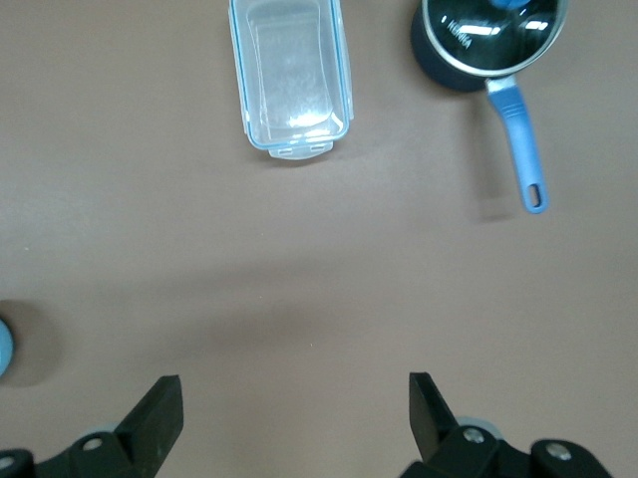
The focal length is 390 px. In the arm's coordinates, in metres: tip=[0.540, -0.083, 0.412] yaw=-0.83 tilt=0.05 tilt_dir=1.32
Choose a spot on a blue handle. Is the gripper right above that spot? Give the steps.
Blue handle: at (505, 97)
Spot straight below the gripper: (319, 260)
Gap right in the picture ≈ 0.231 m
Gap up in the picture ≈ 0.209 m
Picture right, in the arm's axes = (cos(yaw), sin(yaw)) = (cos(-0.83), sin(-0.83)) = (0.675, -0.738)
Picture up, in the arm's axes = (-sin(yaw), cos(yaw)) = (0.738, 0.675)
Move = gap right * picture right + gap up * picture up = 0.231 * (0.675, -0.738) + 0.209 * (0.738, 0.675) = (0.310, -0.029) m
Goal = tip + move = (0.540, -0.083) + (0.310, -0.029) = (0.850, -0.112) m
Length of the move = sqrt(0.310^2 + (-0.029)^2) = 0.311 m
Lined up (within 0.02 m)? 0.311 >= 0.02, so no
